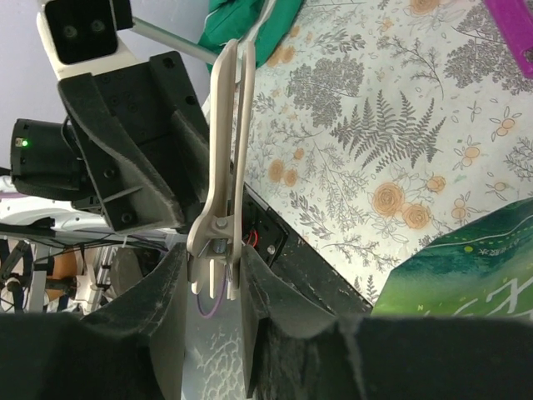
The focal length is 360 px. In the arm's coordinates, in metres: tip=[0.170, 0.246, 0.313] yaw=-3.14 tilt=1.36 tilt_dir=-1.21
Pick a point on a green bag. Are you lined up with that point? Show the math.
Green bag: pixel (486, 271)
Where the gripper would land if it went straight down: (439, 269)
Offset right in the picture ≈ 0.025 m
Offset up in the picture ≈ -0.003 m
Picture right, in the arm's axes = (cos(yaw), sin(yaw)) = (cos(-3.14), sin(-3.14)) = (-1.000, -0.002)
Picture up, in the arm's axes = (-sin(yaw), cos(yaw)) = (0.002, -1.000)
Move = offset right · picture right + offset up · picture up = 0.025 · (-1.000, -0.002) + (-0.003) · (0.002, -1.000) = (-0.025, 0.003) m
Goal = tip + move = (0.170, 0.246) + (-0.025, 0.003) = (0.145, 0.249) m
Distance to move = √((-0.025)² + 0.003²) = 0.025 m
Lined up (within 0.02 m)? 0.025 ≥ 0.02, so no
